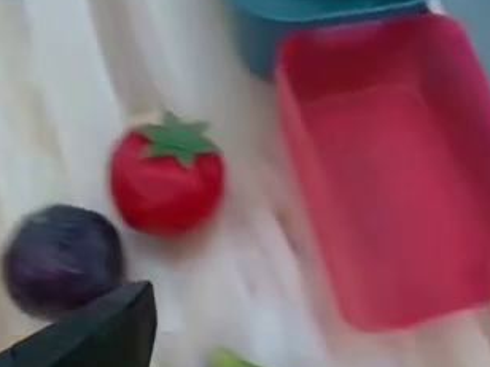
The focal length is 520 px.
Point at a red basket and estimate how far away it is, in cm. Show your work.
Pixel: (417, 166)
Edge pixels: (373, 22), (461, 308)
Span in pixels = √((461 - 373)² + (308 - 22)²) = 299 px
Actual span ≈ 19.1 cm
Distance from the camera = focal length · actual span / span in pixels = 520 · 19.1 / 299 = 33.2 cm
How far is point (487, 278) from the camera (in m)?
0.341
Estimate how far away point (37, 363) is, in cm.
7.0
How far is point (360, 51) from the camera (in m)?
0.346
